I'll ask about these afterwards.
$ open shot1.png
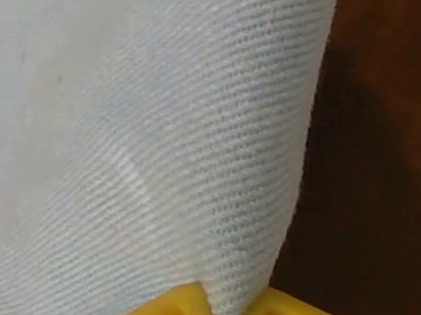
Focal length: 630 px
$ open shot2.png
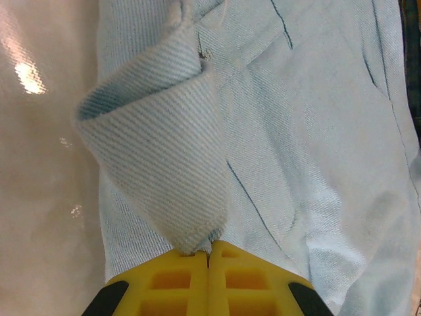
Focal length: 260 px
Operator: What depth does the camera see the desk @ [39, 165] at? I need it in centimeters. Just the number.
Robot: 12.4
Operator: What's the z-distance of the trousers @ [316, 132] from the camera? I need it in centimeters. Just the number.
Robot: 22.8
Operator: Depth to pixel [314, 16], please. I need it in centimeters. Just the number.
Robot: 21.5
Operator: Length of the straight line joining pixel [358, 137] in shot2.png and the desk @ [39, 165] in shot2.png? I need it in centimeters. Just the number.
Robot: 28.3
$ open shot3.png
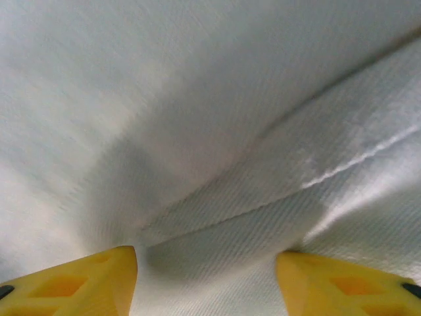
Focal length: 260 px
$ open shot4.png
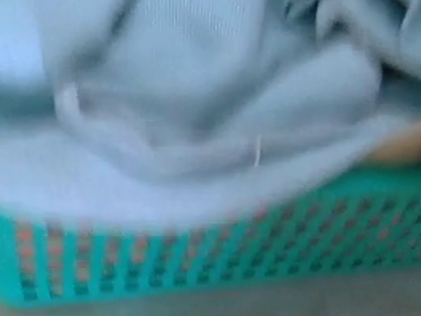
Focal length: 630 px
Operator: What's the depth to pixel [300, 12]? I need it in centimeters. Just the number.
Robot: 24.2
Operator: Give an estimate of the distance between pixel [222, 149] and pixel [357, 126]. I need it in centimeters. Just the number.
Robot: 5.1
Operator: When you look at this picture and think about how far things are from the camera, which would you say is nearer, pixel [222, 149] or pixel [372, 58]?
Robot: pixel [222, 149]
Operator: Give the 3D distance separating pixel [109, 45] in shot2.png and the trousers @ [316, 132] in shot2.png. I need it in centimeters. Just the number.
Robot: 18.2
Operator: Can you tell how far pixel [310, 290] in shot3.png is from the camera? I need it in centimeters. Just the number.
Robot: 7.2
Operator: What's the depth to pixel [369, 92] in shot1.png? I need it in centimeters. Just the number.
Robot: 15.6
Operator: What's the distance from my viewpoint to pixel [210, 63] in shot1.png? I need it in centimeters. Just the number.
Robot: 9.2
